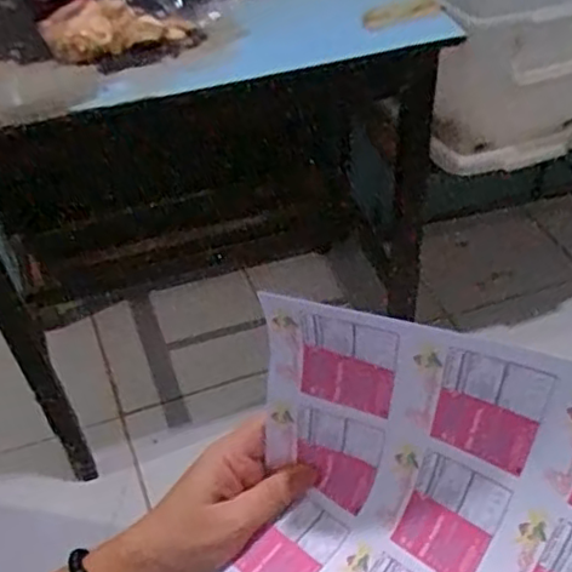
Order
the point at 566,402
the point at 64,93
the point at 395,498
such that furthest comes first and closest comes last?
the point at 64,93
the point at 395,498
the point at 566,402

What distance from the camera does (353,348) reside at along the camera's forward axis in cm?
35.8

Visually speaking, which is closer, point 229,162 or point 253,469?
point 253,469

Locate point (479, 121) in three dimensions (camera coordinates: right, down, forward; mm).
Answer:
(328, -264, 1293)

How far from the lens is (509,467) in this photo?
1.114 ft

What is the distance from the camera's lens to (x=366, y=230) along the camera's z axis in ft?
5.021

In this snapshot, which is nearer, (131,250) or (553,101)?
(553,101)

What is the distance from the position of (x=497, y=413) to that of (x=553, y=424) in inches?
1.03

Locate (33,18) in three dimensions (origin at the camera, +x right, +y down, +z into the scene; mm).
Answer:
(-361, -371, 1192)

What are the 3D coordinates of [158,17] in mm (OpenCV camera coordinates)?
(-170, -352, 1111)

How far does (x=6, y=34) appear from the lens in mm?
1231

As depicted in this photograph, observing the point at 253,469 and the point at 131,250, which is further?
the point at 131,250

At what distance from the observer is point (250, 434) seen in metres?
0.409

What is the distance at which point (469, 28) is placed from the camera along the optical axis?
3.805ft

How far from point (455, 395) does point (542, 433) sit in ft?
0.145

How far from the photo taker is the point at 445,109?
1252 mm

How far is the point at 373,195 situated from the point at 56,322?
795 millimetres

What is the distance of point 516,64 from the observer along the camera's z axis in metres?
1.254

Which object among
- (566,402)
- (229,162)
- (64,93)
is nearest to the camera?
(566,402)

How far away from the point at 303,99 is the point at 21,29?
43.3 cm

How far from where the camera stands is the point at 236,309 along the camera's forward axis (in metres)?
1.720

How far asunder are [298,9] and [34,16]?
1.273 ft

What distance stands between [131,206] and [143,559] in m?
1.040
